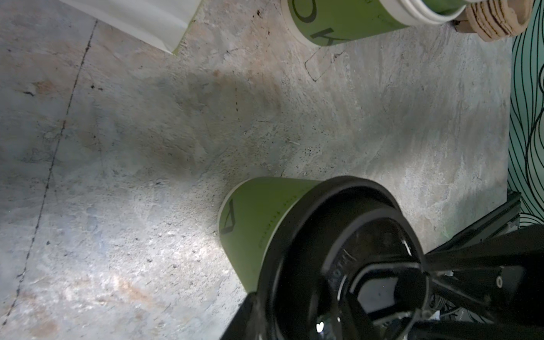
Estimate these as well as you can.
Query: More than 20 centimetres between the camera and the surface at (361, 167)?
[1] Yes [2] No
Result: 1
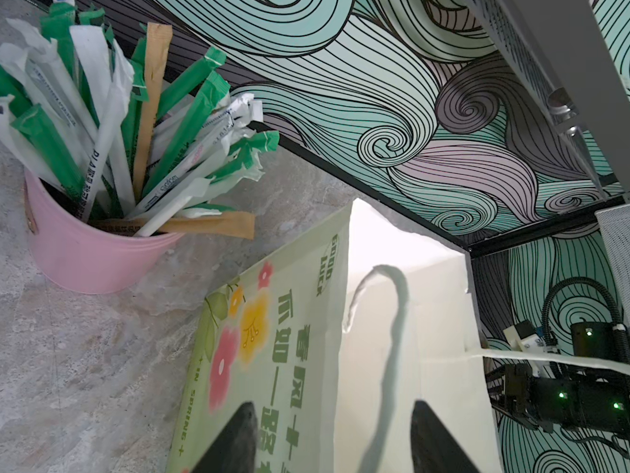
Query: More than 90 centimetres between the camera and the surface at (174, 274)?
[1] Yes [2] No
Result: 2
